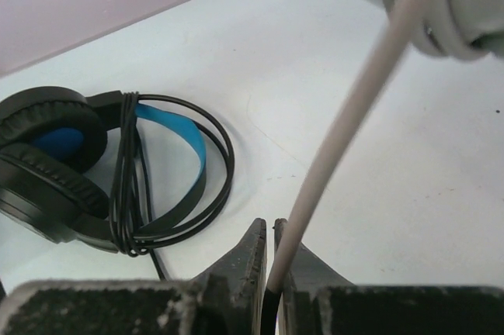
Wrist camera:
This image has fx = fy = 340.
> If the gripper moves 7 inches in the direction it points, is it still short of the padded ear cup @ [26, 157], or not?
no
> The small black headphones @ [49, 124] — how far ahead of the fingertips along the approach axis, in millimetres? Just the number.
146
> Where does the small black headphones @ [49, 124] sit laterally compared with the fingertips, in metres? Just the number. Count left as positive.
0.194
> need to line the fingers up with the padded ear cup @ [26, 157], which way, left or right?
left
